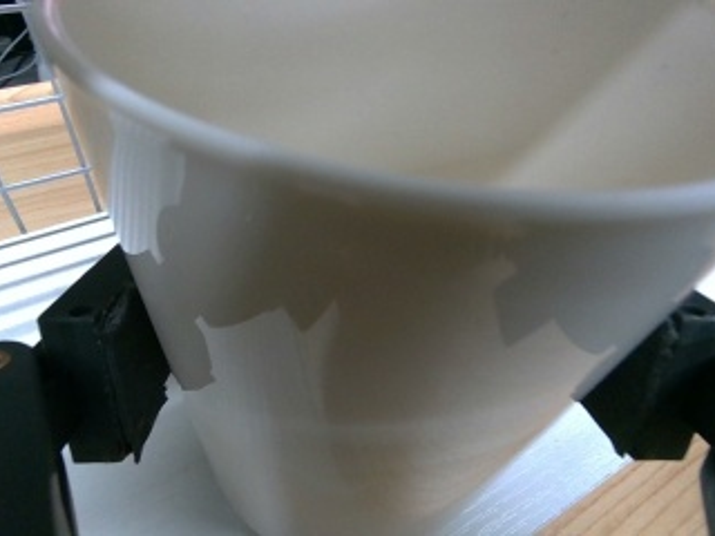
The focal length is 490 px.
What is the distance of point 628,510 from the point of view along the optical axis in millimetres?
129

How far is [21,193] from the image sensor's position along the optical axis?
0.19 metres

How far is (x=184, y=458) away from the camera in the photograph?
122 millimetres

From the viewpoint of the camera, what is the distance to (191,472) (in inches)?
4.73

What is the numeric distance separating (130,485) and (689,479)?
146 millimetres

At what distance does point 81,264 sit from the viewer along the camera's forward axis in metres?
0.16

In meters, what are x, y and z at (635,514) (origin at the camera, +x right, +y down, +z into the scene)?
(0.071, 0.063, 0.128)

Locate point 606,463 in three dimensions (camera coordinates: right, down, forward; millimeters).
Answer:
(67, 53, 135)

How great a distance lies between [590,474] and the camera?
13.2 centimetres

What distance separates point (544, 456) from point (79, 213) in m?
0.18

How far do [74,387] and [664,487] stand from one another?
146mm

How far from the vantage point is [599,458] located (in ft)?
0.44

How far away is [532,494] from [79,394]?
109mm

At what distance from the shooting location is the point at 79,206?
7.21 inches

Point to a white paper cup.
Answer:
[389,278]
